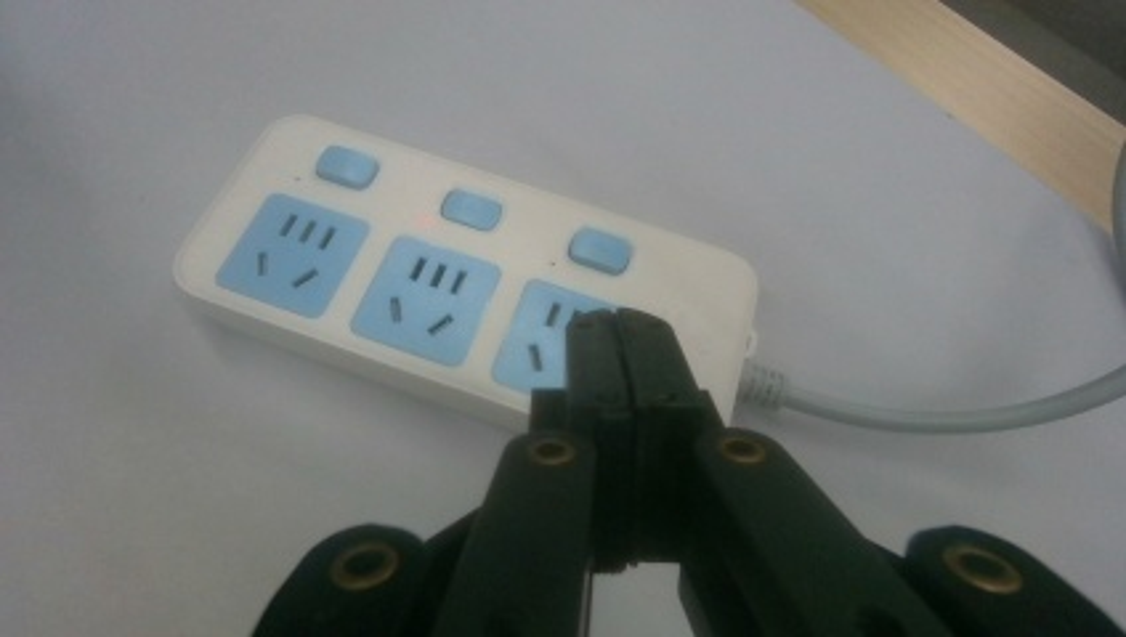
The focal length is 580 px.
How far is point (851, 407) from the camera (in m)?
0.18
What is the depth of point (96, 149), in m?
0.21
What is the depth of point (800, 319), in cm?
21.0
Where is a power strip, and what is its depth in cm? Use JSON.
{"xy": [389, 258], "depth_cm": 17.1}
